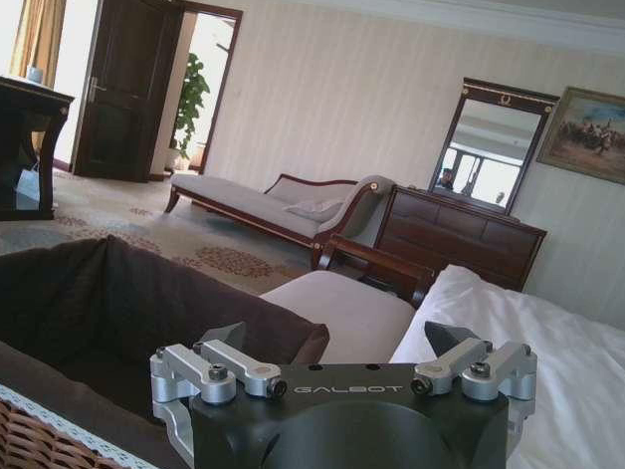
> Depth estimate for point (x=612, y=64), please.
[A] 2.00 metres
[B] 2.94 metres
B
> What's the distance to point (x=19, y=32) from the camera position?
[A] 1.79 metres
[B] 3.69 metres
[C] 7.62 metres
B
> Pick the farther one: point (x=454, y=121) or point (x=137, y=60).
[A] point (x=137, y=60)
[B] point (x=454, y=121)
A
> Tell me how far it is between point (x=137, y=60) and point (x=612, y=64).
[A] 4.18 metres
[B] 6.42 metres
A
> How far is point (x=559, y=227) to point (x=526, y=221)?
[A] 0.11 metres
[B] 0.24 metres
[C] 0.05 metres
B
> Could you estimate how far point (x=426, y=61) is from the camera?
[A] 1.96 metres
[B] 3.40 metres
B
